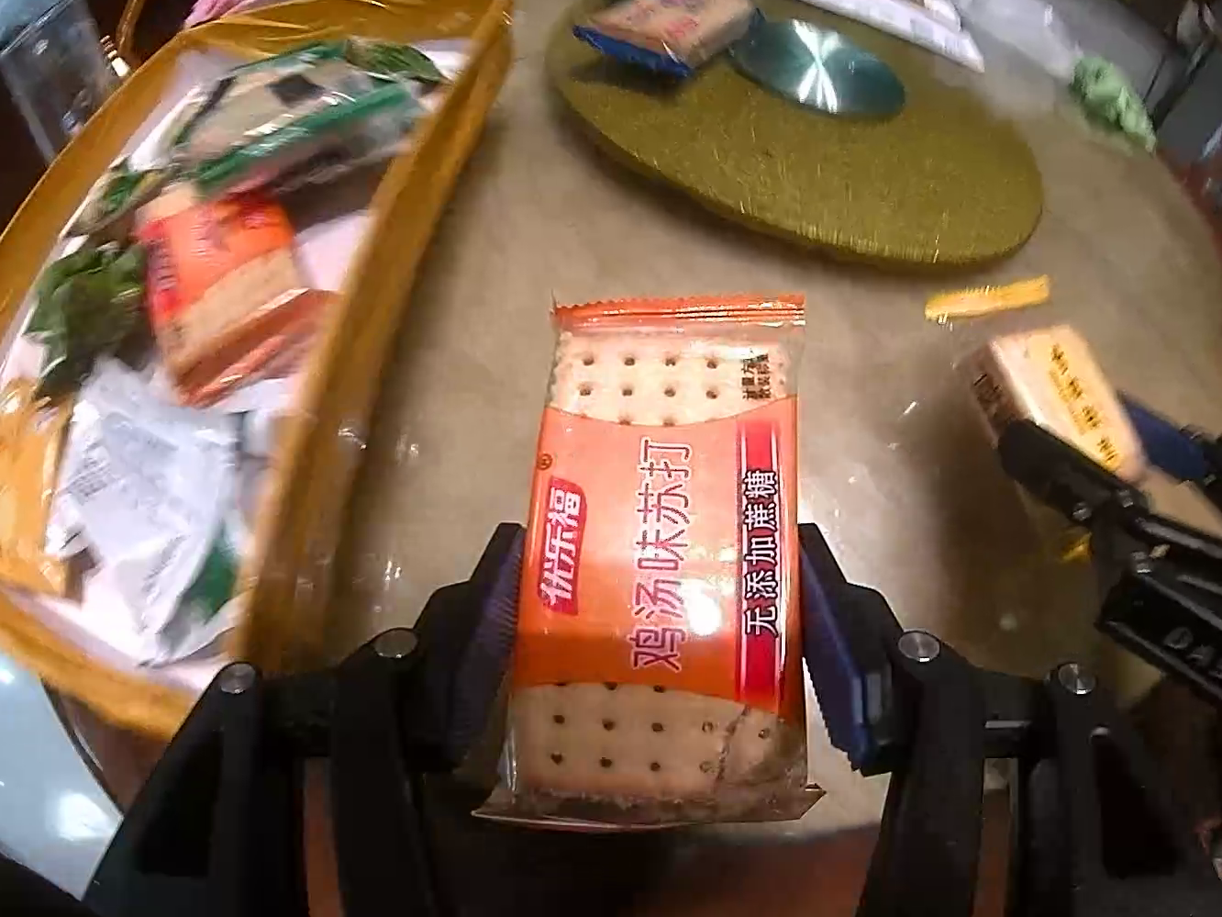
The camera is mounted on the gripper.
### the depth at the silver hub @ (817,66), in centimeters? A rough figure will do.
roughly 30 cm

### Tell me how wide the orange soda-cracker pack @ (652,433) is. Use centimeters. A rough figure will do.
roughly 5 cm

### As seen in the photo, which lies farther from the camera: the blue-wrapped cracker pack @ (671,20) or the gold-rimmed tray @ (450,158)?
the blue-wrapped cracker pack

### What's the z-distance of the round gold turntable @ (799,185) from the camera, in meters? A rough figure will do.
roughly 0.24 m

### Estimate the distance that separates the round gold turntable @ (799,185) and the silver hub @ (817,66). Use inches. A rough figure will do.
roughly 5 in

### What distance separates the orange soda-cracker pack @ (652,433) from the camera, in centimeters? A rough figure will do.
roughly 12 cm

